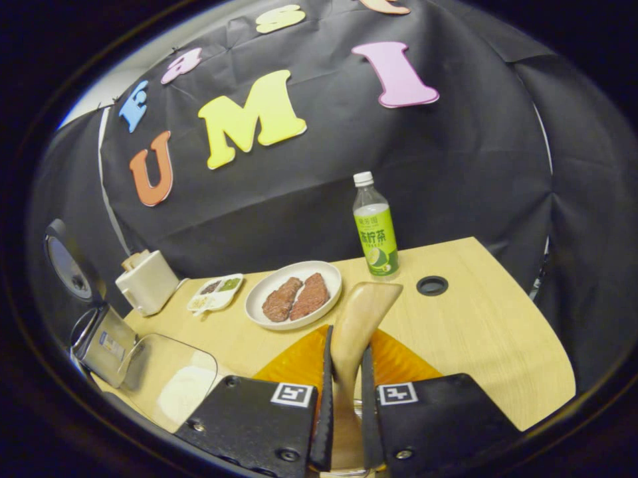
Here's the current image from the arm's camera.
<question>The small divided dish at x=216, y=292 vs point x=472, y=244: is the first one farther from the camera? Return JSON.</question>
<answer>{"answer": true}</answer>
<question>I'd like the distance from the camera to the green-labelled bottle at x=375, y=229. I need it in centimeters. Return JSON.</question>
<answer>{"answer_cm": 33.7}</answer>
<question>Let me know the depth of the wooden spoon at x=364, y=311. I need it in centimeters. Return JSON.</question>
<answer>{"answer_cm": 10.6}</answer>
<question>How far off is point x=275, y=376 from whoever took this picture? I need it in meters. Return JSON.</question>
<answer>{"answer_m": 0.080}</answer>
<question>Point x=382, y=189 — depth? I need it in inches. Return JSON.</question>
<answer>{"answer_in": 21.1}</answer>
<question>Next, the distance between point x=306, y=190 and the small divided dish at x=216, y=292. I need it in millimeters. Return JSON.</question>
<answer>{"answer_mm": 397}</answer>
